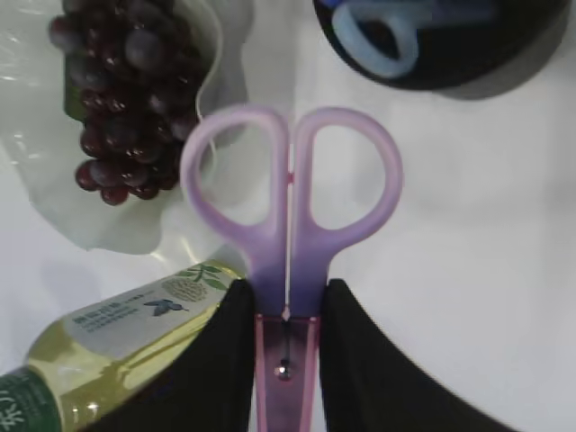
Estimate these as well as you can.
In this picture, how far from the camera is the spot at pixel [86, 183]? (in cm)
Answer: Around 28.5 cm.
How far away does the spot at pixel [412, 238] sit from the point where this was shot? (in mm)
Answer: Around 255 mm.
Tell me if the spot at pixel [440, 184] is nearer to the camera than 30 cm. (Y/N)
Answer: Y.
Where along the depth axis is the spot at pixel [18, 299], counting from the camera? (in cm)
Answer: Around 50.2 cm.
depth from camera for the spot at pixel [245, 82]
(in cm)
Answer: Around 29.8 cm.
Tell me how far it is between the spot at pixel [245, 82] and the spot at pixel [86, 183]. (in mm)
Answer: Around 122 mm.
